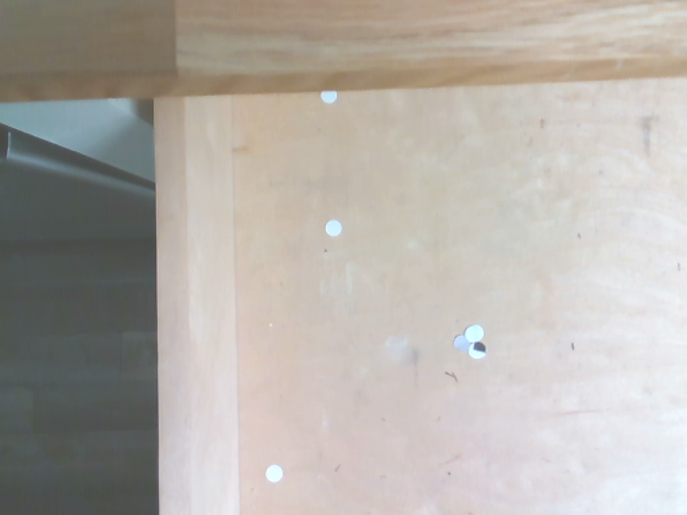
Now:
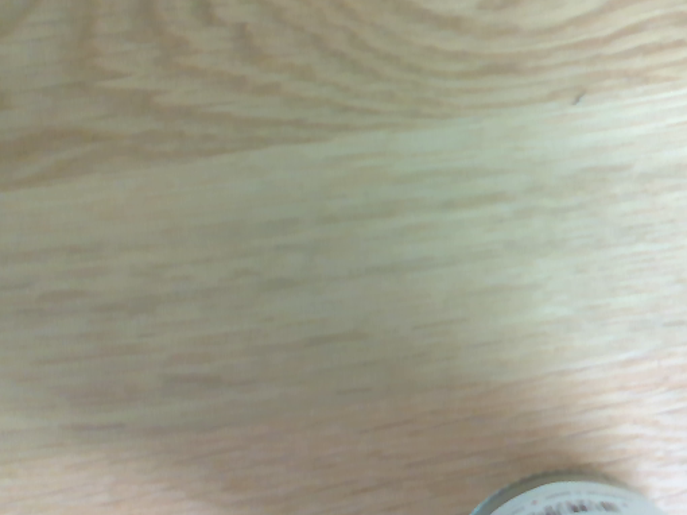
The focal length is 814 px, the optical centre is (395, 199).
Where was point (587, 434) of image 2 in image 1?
out of view
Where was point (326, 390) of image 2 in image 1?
out of view
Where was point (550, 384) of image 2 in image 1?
out of view
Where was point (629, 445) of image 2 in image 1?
out of view
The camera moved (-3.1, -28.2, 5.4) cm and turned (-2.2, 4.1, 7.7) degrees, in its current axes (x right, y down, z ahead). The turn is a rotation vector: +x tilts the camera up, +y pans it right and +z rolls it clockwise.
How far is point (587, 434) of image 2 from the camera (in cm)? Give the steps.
In image 1: out of view, so can't triangulate
Depth ≈ 17.4 cm
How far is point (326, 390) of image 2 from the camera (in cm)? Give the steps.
In image 1: out of view, so can't triangulate
Depth ≈ 17.0 cm
